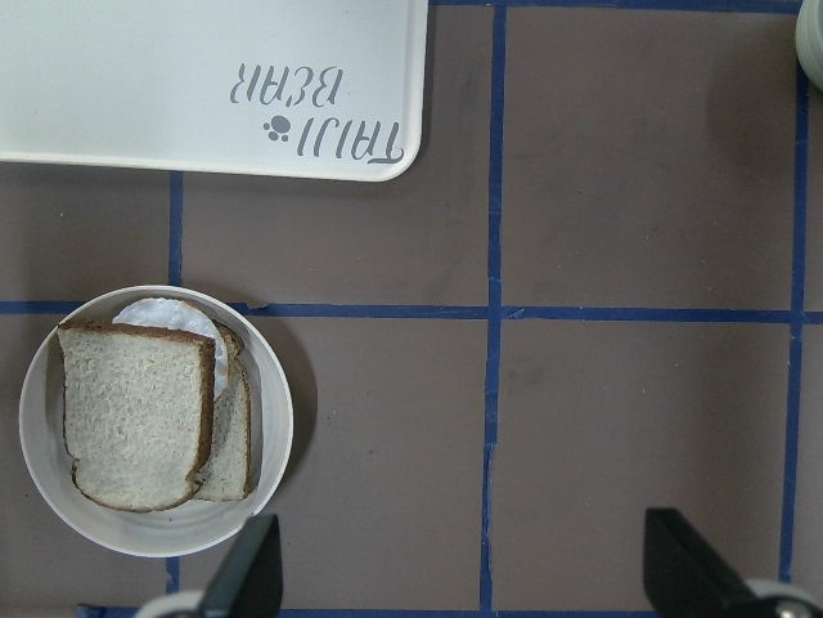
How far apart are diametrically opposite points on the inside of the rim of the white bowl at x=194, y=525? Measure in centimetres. approximately 19 cm
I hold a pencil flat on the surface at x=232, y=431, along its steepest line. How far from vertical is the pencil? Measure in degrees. approximately 79 deg
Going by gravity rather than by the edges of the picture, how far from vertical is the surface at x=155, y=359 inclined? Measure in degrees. approximately 74 deg
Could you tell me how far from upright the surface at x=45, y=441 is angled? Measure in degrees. approximately 35 deg
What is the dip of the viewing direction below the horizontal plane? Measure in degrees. approximately 88 deg
